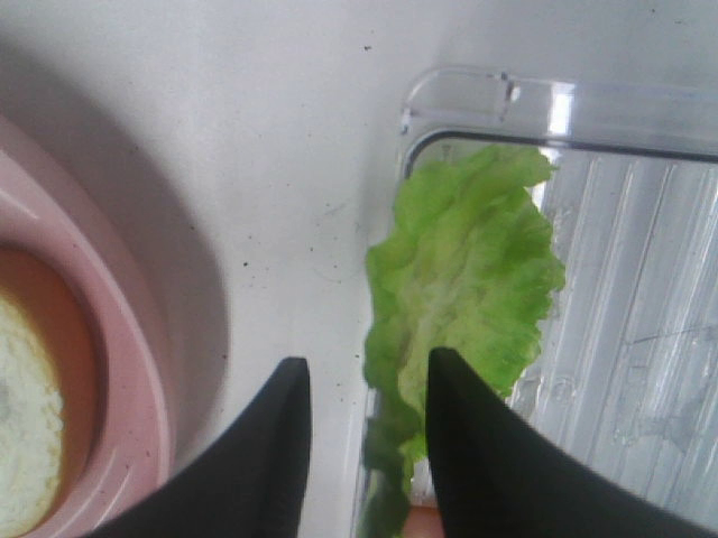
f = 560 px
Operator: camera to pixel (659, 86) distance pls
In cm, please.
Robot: Roughly 15.9 centimetres.
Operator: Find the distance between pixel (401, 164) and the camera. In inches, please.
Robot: Roughly 6.6 inches.
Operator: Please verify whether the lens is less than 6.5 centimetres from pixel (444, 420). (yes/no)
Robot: No.
